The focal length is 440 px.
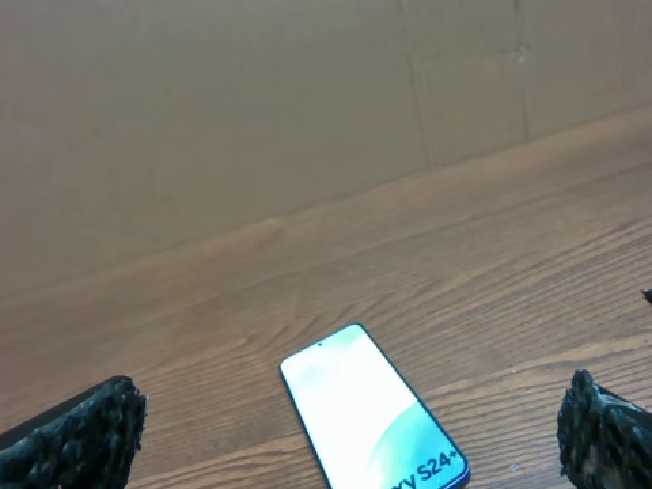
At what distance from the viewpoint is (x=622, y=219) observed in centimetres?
39.1

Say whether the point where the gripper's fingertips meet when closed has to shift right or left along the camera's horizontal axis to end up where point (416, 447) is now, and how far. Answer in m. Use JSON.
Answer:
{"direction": "right", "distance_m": 0.047}

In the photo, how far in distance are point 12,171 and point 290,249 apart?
372mm

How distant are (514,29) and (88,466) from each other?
2.060ft

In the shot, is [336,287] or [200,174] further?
[200,174]

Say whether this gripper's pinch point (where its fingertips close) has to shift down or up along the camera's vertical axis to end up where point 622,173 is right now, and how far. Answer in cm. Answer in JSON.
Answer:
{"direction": "up", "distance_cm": 11.3}

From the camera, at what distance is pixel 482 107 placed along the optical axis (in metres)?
0.586

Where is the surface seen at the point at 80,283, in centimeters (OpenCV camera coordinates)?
(-33.9, 5.4, 63.7)

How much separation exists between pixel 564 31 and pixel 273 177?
42.8 centimetres

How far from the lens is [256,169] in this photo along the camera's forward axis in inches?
23.83

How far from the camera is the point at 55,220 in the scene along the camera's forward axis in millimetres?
622

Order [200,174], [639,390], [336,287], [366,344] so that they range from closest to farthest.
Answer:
1. [639,390]
2. [366,344]
3. [336,287]
4. [200,174]

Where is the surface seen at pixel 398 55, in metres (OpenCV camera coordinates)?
(0.093, -0.240, 0.552)

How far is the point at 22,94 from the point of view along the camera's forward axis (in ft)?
1.803

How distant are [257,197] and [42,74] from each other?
28.6 cm

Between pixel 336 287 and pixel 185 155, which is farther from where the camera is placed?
pixel 185 155

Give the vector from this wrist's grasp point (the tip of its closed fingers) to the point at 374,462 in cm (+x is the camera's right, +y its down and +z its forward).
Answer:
(2.2, 9.3, 16.0)

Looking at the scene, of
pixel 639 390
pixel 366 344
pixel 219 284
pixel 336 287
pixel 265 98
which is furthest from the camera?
pixel 265 98

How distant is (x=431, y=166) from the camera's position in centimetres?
61.8

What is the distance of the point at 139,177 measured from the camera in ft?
1.974

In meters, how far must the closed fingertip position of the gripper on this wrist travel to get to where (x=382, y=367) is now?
0.231

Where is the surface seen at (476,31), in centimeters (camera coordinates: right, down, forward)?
(19.1, -27.0, 54.5)

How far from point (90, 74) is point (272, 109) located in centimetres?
21.5

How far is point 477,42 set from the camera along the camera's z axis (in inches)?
21.67

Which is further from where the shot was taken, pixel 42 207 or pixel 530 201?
pixel 42 207

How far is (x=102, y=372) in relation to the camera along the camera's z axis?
43.5 centimetres

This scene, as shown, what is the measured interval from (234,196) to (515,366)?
0.441m
